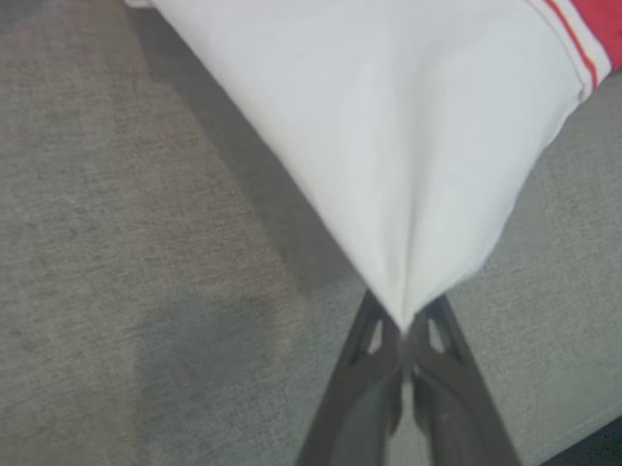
As the crow flies, the surface at (44, 347) to the surface at (66, 462) is 3.2 cm.
The surface at (66, 462) appears at a camera distance of 15.0 cm.
The surface at (2, 159) and the surface at (61, 148) are 1.4 cm apart.
The surface at (476, 289) lies at roughly 18.1 cm from the camera.
The range from the camera to the surface at (44, 347) is 14.8 cm.
The Euclidean distance from the surface at (145, 111) to the surface at (162, 133) measures 0.8 cm.
Measured from the camera, the surface at (162, 133) is 15.7 cm away.
Along the camera's viewing axis, the surface at (2, 159) is 14.8 cm out.
